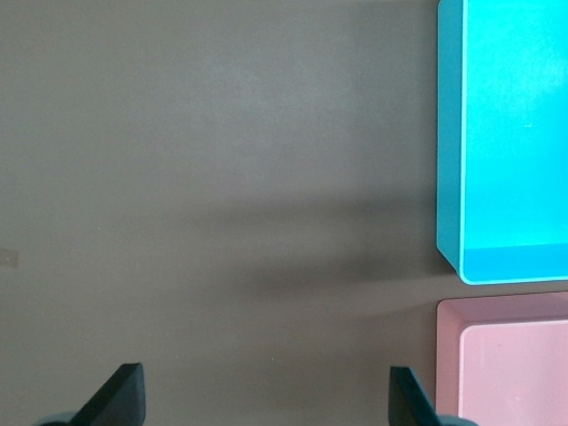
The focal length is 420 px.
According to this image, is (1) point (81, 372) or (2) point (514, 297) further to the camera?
(1) point (81, 372)

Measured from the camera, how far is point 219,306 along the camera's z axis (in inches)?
21.40

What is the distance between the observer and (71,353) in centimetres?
55.8

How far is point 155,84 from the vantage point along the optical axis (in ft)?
1.641

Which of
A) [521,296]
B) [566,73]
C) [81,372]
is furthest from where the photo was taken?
[81,372]

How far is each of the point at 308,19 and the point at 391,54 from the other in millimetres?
105

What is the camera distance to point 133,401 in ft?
0.461

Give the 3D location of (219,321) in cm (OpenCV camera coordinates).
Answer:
(-8.4, 14.2, 54.7)

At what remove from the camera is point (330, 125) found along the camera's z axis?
504 millimetres

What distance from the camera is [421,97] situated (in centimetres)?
49.7

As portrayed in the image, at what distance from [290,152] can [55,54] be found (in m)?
0.297

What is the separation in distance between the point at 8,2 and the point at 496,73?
572mm

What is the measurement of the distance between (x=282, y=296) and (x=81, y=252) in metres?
0.263

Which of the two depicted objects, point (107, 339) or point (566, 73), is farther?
point (107, 339)

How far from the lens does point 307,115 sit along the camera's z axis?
503mm

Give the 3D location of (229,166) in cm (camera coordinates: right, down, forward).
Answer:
(-6.6, -5.7, 51.4)

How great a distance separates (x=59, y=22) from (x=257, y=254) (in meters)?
0.356

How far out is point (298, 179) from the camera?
0.515m

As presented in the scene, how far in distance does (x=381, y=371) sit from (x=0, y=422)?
53.0 centimetres

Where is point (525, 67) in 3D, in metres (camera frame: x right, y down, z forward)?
(0.288, -0.174, 0.488)

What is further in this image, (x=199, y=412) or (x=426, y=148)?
(x=199, y=412)

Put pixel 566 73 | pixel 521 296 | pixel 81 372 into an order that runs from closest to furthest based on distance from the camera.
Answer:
pixel 566 73 → pixel 521 296 → pixel 81 372

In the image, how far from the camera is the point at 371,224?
523mm
